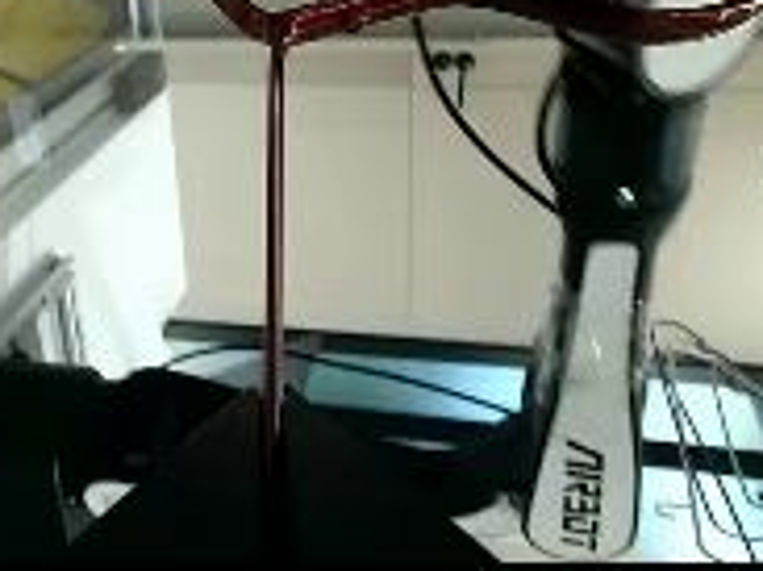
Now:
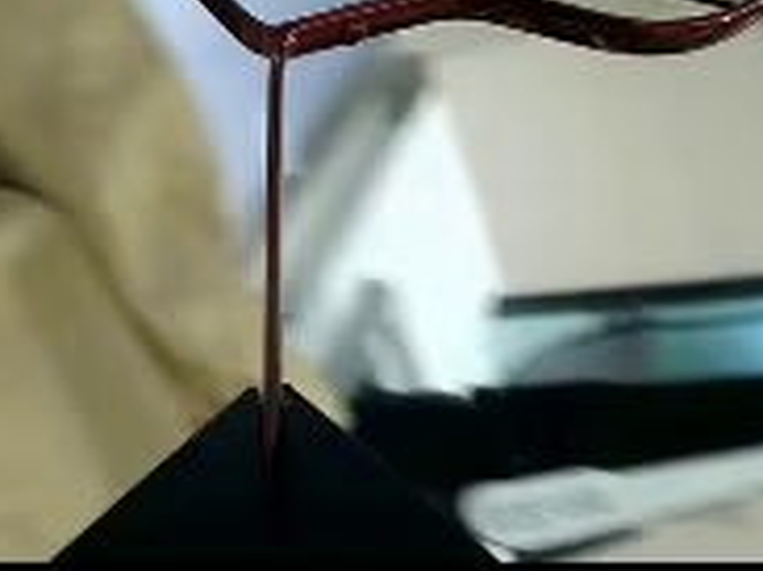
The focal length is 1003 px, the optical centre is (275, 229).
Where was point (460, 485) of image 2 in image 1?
[88, 473]
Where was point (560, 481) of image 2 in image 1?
hidden
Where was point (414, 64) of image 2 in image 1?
[140, 63]
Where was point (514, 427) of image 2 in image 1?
[153, 422]
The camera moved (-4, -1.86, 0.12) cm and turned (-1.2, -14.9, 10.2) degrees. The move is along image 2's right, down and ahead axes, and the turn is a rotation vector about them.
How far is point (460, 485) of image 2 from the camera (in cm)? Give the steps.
Same point in image 1: (88, 473)
Lens distortion: small
Corrected for the turn = (88, 473) rotated by (1.2, 14.9, -10.2) degrees = (394, 455)
Disparity in x = 394 − 460 = -66 px
Pixels from centre = 394 − 275 = 119 px
Depth = (focal length × move right − pixels from centre × move ahead) / disparity = (1003 × (-4) − 119 × 0.12) / (-66) = (-4012 − 14.28) / (-66) = -4026.28 / (-66) = 61.0 cm
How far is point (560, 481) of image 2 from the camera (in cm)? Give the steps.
Same point in image 1: hidden, so can't triangulate
Depth by eye ≈ 60.4 cm
